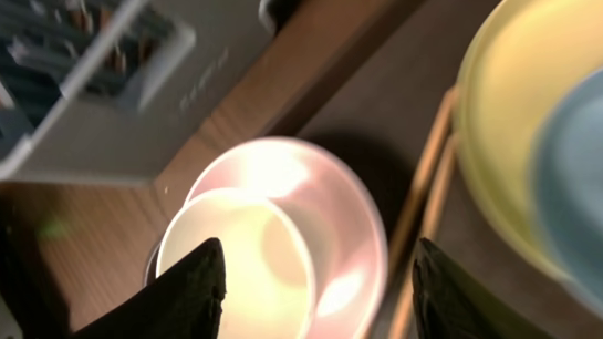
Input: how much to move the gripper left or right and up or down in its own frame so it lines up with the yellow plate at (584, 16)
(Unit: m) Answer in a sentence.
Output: Move the gripper 0.143 m right and 0.052 m up.
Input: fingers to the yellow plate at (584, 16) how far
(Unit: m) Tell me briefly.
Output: Estimated at 0.198 m.
